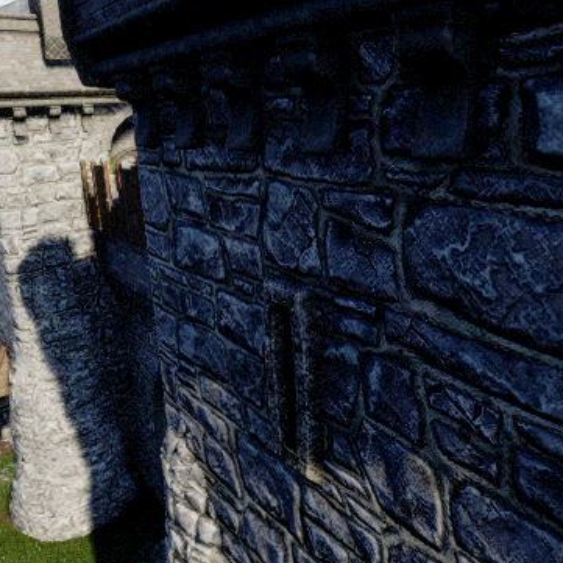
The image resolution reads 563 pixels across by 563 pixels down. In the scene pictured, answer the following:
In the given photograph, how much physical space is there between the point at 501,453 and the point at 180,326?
4.21 metres

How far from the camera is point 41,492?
57.0ft

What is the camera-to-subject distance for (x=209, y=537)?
7.13 meters

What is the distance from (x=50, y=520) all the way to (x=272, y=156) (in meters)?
17.6

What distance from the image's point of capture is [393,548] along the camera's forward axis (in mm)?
4367

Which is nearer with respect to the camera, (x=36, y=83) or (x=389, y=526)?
(x=389, y=526)

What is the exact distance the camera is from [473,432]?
3.43 m

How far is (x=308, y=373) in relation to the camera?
4.49m

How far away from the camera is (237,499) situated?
6400mm

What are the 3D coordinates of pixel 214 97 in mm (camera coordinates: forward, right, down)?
(4677, -658, -1812)

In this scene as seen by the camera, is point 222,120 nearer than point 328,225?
No

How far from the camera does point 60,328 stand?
1635 cm

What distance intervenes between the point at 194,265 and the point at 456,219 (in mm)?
3483

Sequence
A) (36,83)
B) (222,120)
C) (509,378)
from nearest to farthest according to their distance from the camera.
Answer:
(509,378)
(222,120)
(36,83)

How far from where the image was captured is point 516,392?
10.2 feet

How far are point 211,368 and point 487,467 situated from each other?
346 centimetres

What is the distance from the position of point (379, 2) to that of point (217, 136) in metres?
2.54

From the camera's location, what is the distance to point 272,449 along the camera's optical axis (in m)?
5.48

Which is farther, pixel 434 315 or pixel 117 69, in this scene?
pixel 117 69

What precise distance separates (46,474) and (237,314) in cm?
1504

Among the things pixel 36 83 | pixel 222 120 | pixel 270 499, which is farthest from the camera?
pixel 36 83

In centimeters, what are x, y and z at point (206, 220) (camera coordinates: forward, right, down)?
(537, -81, -68)

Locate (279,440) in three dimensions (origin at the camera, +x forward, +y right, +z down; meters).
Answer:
(5.09, -0.02, 1.49)
